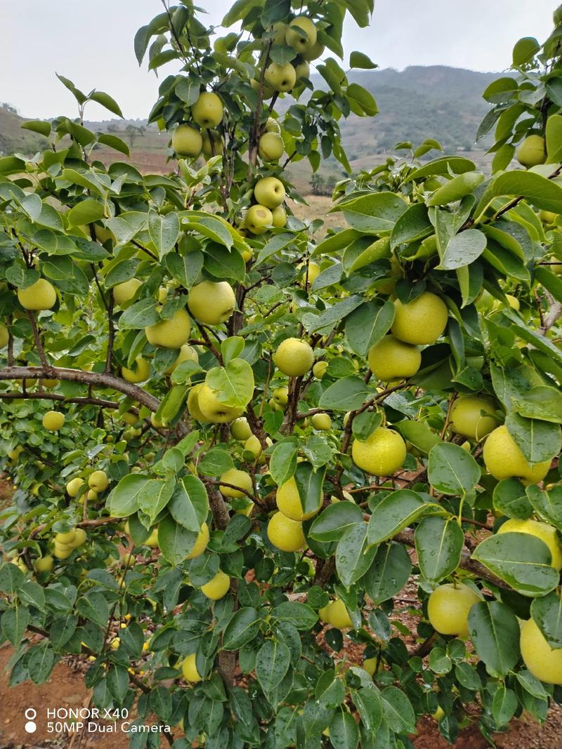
The true width of the green leaf at 494,636 is 5.1 cm.
Of the yellow pear at 170,331 and the green leaf at 494,636, nearest the camera position is the green leaf.
From the yellow pear at 170,331 to the green leaf at 494,636 it is 52.7 cm.
In the real world, the longest dimension of the yellow pear at 170,331 is about 6.2 cm.
